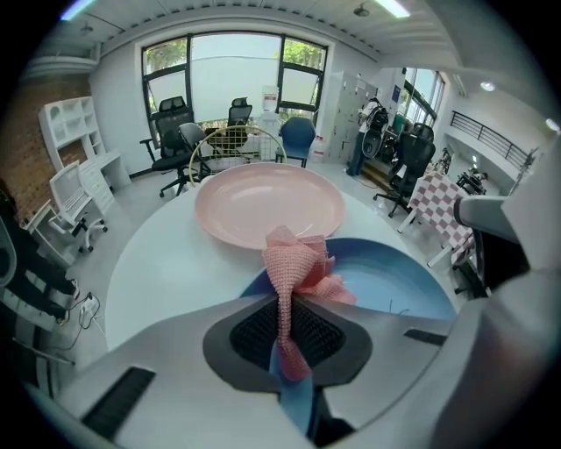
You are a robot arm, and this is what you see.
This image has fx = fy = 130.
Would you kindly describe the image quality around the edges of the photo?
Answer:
The edges are dark and curved, with strong fisheye distortion.
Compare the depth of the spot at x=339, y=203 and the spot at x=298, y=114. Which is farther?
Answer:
spot at x=298, y=114
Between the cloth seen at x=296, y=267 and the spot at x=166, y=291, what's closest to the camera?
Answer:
cloth seen at x=296, y=267
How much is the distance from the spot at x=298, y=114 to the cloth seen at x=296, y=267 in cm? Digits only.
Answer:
331.9
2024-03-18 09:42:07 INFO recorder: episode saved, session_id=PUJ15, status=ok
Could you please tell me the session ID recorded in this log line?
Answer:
PUJ15
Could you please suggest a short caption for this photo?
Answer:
Gripper holding a cloth over plates
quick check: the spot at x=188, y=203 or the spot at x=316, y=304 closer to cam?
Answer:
spot at x=316, y=304
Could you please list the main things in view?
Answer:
In view are a pink plate, a blue plate, a checked cloth, a round white table, a wire basket, office chairs, a white desk and windows.
